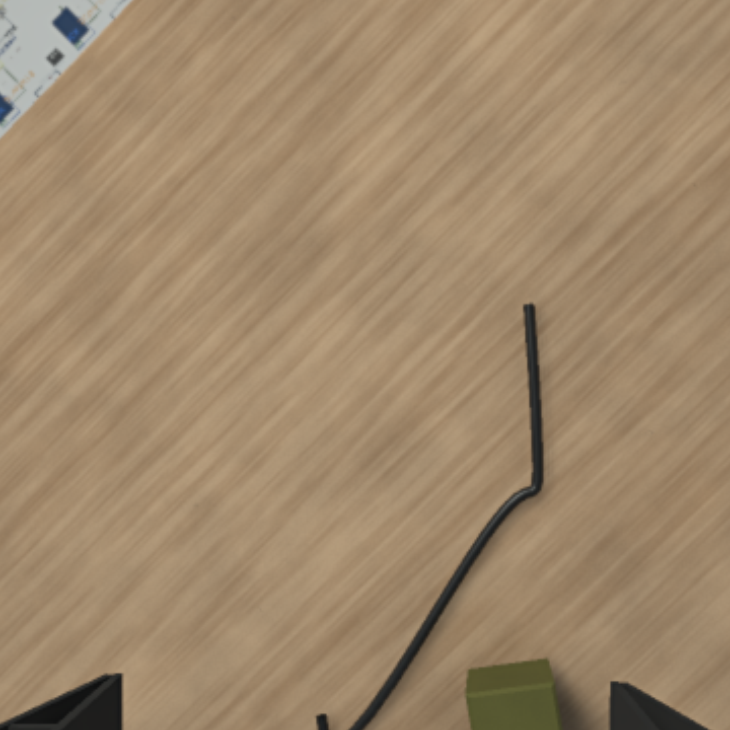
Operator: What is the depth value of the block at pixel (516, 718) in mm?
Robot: 301
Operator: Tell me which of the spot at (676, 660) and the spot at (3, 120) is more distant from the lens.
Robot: spot at (3, 120)
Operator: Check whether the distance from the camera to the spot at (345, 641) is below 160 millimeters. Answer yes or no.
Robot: No
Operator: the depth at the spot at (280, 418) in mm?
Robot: 370
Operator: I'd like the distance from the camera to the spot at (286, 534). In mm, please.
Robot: 364
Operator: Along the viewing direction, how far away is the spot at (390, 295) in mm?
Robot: 368
